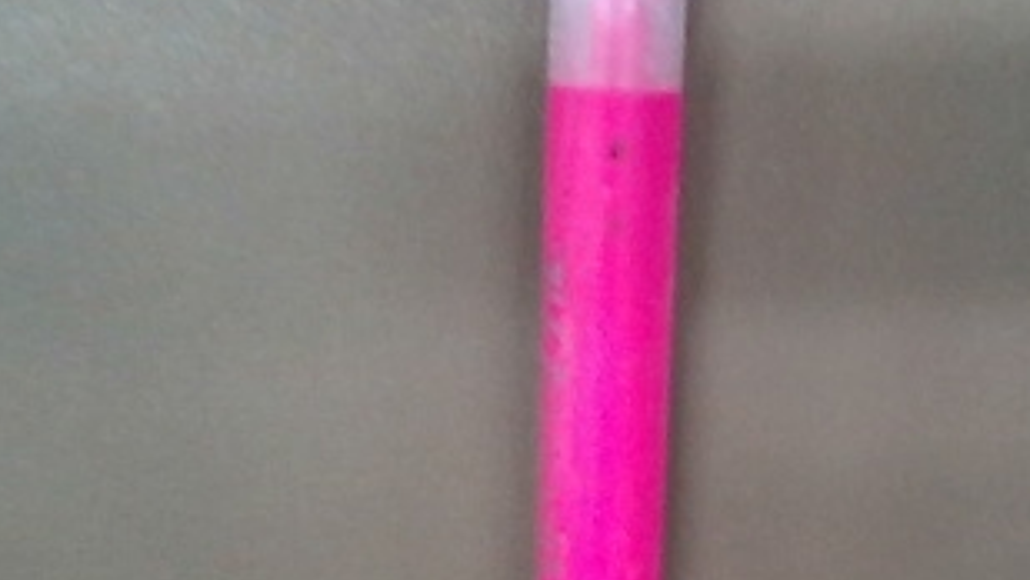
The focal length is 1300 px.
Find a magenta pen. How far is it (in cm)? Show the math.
Location: (608, 311)
Endpoints: (542, 293), (675, 296)
Apparent size = √((675 - 542)² + (296 - 293)²) = 133 px
Physical size ≈ 1.6 cm
Depth = focal length × physical size / apparent size = 1300 × 1.6 / 133 = 15.6 cm
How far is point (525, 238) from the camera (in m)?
0.16
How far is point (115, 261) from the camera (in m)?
0.16
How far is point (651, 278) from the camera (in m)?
0.15
